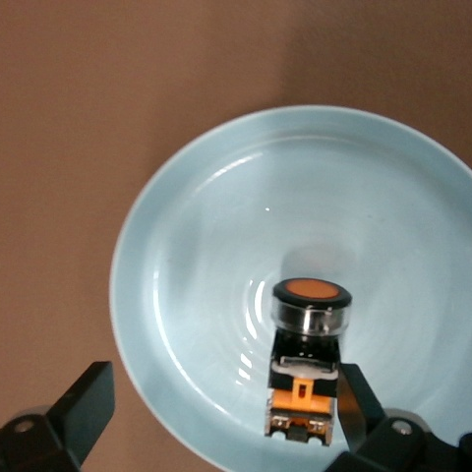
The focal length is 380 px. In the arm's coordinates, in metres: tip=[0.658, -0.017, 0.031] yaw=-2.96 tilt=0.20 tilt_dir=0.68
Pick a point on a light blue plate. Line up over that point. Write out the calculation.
Light blue plate: pixel (341, 196)
Going straight down, the gripper lands at: (240, 350)
Offset right in the picture ≈ 0.049 m
Offset up in the picture ≈ 0.078 m
Picture right, in the arm's axes = (cos(yaw), sin(yaw)) = (cos(-2.96), sin(-2.96)) = (-0.984, -0.181)
Picture up, in the arm's axes = (-sin(yaw), cos(yaw)) = (0.181, -0.984)
Move = offset right × picture right + offset up × picture up = 0.049 × (-0.984, -0.181) + 0.078 × (0.181, -0.984) = (-0.034, -0.086) m
Goal = tip + move = (0.658, -0.017) + (-0.034, -0.086) = (0.624, -0.103) m
Length of the move = √((-0.034)² + (-0.086)²) = 0.092 m
Lined up to begin with (within 0.02 m)? 0.092 ≥ 0.02, so no
